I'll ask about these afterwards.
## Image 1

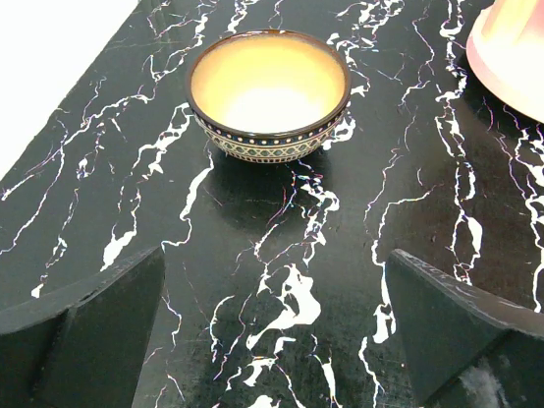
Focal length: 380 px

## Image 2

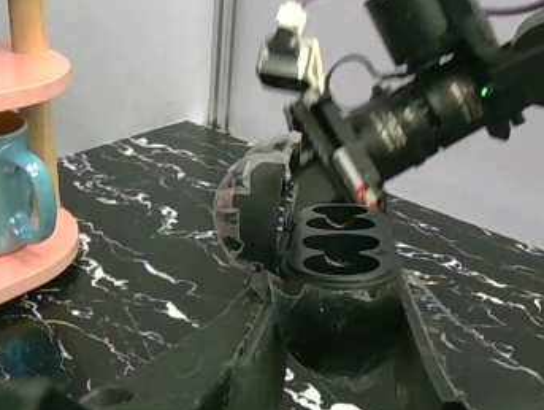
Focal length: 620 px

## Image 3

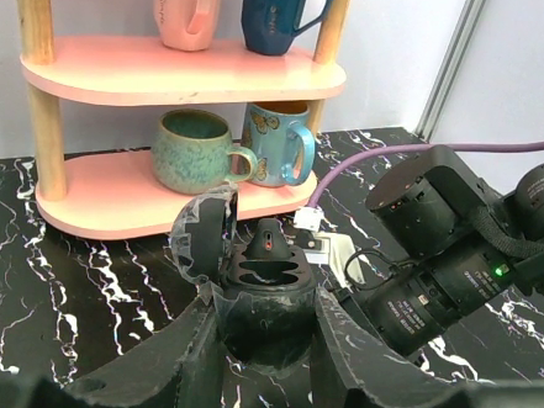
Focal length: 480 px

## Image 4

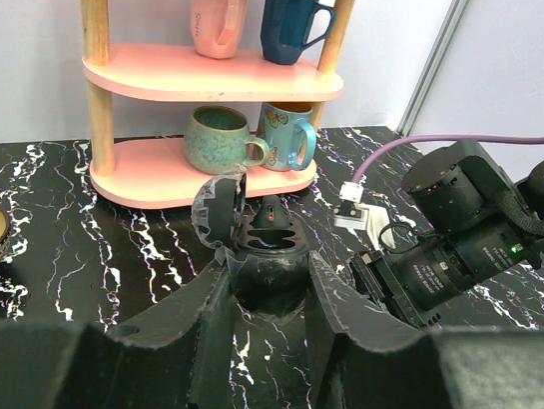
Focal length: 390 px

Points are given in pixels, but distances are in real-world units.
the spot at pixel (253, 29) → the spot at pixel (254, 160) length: 10in.
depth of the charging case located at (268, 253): 4in.
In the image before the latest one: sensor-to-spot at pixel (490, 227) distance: 13in.
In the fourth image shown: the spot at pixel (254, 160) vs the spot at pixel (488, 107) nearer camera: The spot at pixel (254, 160).
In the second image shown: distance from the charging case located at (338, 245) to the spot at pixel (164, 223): 24in.
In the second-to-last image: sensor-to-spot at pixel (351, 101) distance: 38in.
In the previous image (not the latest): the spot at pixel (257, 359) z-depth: 5in.
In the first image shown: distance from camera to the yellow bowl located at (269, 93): 11in.
